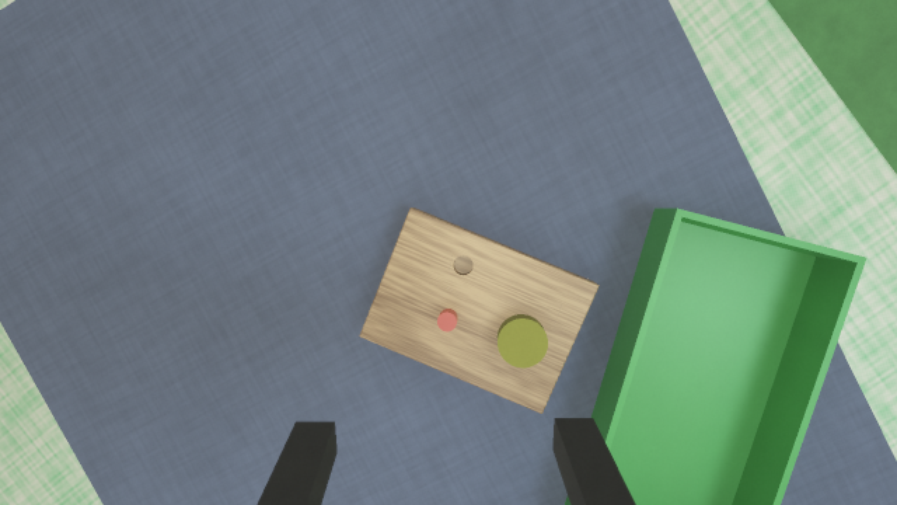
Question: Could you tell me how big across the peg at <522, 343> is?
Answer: approximately 2.1 centimeters

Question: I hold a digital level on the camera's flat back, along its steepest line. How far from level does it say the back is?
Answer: approximately 6 deg

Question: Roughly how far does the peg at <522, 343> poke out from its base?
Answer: approximately 0.9 centimeters

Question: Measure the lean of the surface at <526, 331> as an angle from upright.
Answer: approximately 90 deg

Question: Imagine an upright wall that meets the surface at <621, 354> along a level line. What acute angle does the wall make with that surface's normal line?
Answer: approximately 90 deg

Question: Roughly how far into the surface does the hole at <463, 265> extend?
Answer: approximately 0.6 centimeters

